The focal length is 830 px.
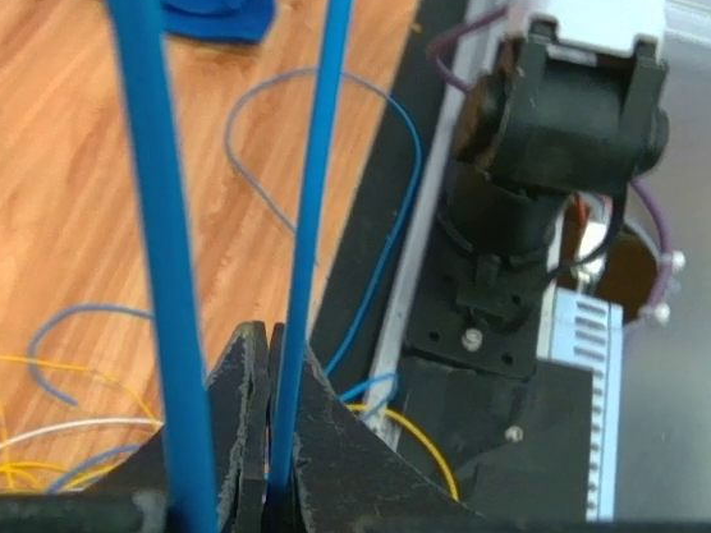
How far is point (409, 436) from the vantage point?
0.423 meters

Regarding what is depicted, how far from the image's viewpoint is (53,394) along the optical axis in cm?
40.0

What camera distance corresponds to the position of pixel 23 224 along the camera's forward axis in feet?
1.492

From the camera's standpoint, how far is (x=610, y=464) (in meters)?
0.433

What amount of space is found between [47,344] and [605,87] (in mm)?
297

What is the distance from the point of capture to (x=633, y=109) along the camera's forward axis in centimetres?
38.0

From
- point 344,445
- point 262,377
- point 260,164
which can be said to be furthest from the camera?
point 260,164

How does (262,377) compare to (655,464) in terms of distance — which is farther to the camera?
(655,464)

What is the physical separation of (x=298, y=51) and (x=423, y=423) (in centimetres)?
28.8

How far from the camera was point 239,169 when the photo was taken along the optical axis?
0.508m

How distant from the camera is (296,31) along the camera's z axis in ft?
1.952

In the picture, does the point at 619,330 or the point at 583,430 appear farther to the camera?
the point at 619,330

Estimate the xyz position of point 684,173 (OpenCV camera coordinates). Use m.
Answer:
(0.217, -0.062, 0.572)

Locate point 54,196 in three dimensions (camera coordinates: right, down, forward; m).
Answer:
(-0.176, -0.041, 0.470)

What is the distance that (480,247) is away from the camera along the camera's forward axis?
1.560ft

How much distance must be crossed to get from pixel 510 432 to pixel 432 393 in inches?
1.69

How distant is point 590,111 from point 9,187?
31.9 centimetres
